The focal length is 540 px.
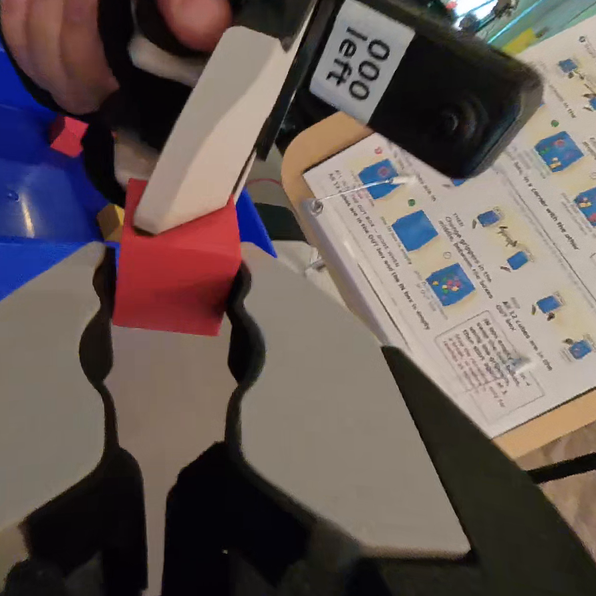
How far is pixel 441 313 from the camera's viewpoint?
517 millimetres

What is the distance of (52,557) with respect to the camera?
6.4cm

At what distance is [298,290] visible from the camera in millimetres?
112

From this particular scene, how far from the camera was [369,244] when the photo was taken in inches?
20.44

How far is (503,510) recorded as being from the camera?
3.00 inches

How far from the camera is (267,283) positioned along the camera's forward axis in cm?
11.3

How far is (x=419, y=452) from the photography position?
81 mm

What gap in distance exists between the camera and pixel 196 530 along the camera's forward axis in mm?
335

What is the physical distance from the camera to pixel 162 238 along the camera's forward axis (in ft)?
0.356
